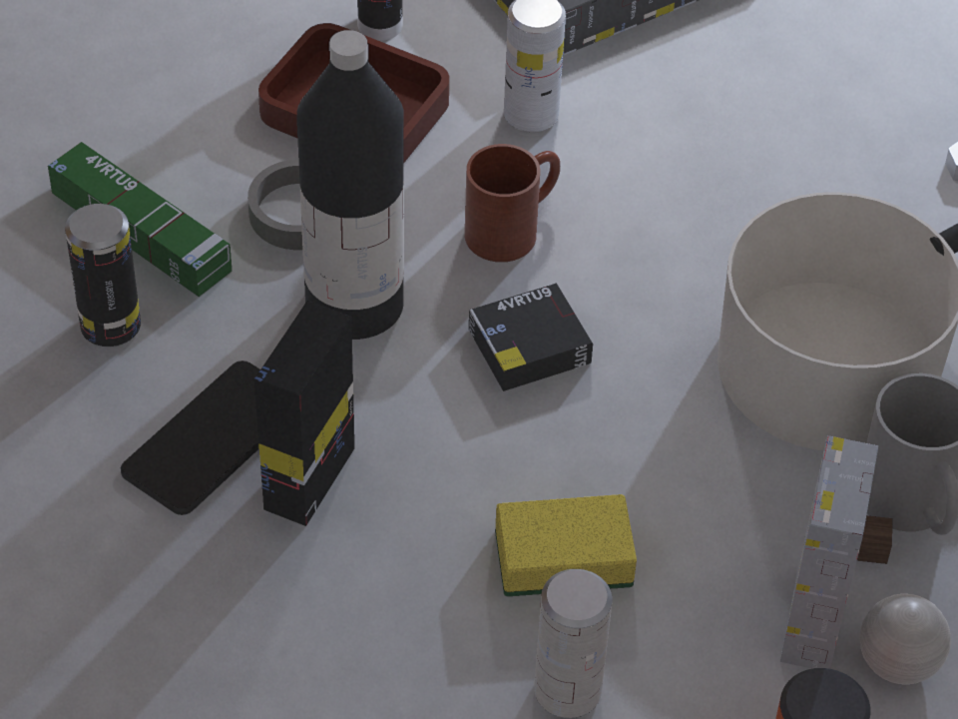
The vector from the box at (x=530, y=337) to the can at (x=534, y=64) has a length of 0.29 metres.
The can at (x=534, y=64) appears at a camera distance of 2.23 metres.
The camera is separated from the box at (x=530, y=337) by 2.10 metres.
